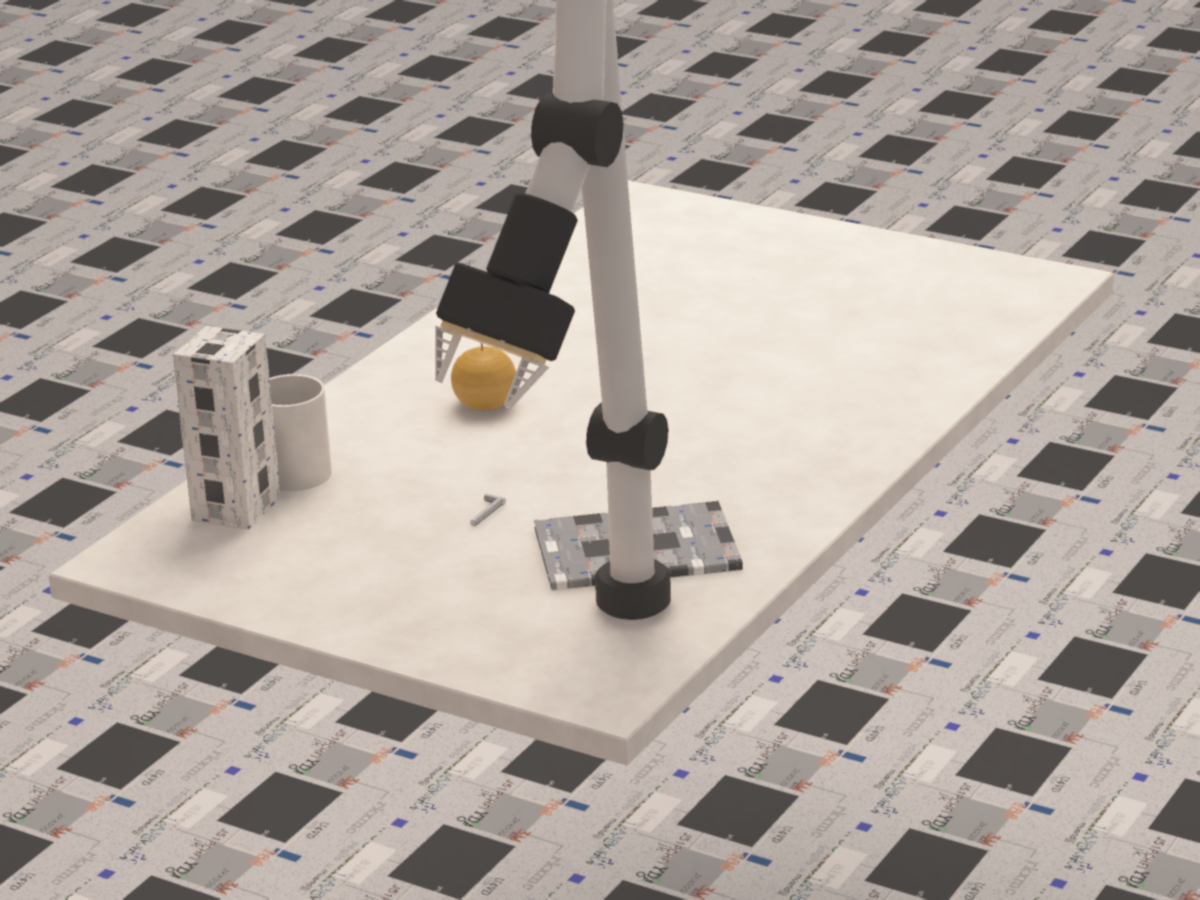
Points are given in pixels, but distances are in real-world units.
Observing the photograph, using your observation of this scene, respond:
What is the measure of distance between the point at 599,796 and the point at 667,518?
130.3cm

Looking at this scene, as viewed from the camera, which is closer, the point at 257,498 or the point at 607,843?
the point at 257,498

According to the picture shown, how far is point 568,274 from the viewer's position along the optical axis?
3.806 metres

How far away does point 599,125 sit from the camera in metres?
2.663

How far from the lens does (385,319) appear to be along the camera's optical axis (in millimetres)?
5930

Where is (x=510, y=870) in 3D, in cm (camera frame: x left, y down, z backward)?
(12.4, 58.1, -429.6)

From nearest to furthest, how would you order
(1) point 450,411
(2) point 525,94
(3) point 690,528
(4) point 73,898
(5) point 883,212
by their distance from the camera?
(3) point 690,528 → (1) point 450,411 → (4) point 73,898 → (5) point 883,212 → (2) point 525,94

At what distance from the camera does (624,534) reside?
3.030 m

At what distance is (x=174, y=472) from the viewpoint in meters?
5.398

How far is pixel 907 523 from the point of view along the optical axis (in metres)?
5.136

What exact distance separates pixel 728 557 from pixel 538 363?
0.549 metres

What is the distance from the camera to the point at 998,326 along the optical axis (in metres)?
3.627

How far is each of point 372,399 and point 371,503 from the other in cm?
25.0

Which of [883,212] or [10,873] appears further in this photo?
[883,212]

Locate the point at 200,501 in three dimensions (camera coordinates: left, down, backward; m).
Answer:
(0.419, 0.054, -3.260)

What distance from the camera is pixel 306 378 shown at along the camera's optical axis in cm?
334.4

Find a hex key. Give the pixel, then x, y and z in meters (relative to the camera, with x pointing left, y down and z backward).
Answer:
(489,509), at (0.116, 0.062, -3.260)

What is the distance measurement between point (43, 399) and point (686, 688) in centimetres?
295.2

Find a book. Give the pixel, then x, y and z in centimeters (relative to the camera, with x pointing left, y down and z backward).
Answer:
(674, 543), at (-7.6, 9.6, -317.4)
